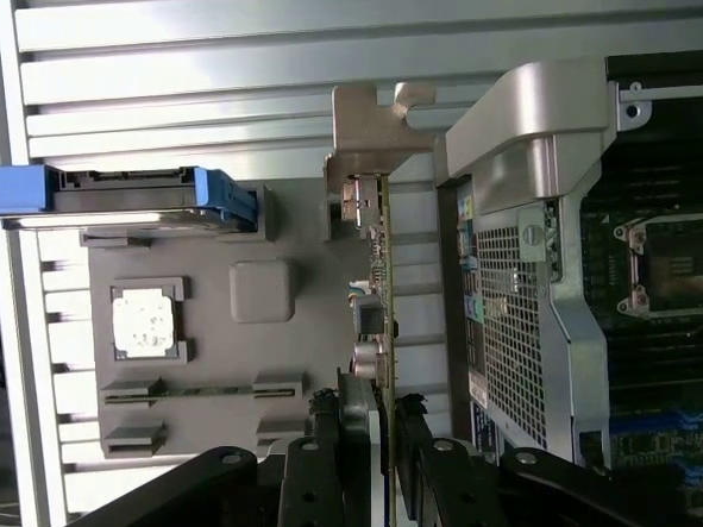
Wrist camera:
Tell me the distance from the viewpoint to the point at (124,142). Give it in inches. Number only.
14
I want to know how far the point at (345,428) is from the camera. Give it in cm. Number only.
13
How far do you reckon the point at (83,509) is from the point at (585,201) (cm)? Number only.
46
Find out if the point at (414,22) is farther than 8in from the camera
yes
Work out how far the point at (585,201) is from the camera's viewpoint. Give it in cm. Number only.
35
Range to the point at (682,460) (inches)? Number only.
14
